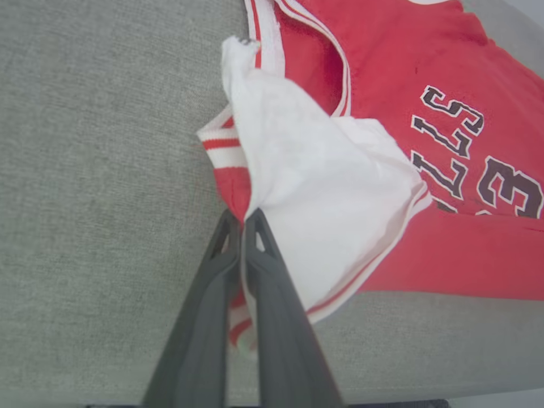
<question>Give me the range from the camera to the point at column 475, row 324.
A) 2.1 in
B) 4.4 in
C) 9.2 in
D) 1.0 in</question>
<answer>C</answer>
<question>Let me know the depth of the point at column 489, row 283.
A) 4.9 in
B) 2.7 in
C) 1.5 in
D) 8.9 in</question>
<answer>D</answer>
<question>From the camera, how far is the point at column 364, row 368?
A) 34.4 in
B) 16.1 in
C) 7.6 in</question>
<answer>C</answer>
<question>please estimate depth for the point at column 208, row 60
A) 67.7 in
B) 14.1 in
C) 30.9 in
D) 6.5 in</question>
<answer>D</answer>
